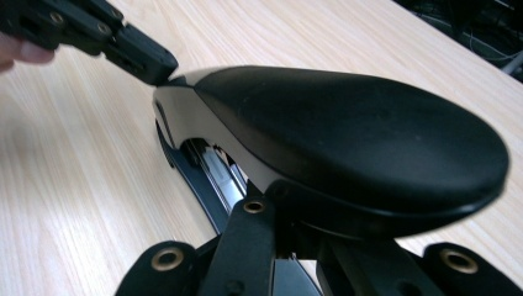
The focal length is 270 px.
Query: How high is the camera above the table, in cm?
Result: roughly 21.8 centimetres
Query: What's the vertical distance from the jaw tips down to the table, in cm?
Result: roughly 12.0 centimetres
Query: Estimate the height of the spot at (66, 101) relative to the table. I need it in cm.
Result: roughly 0.0 centimetres
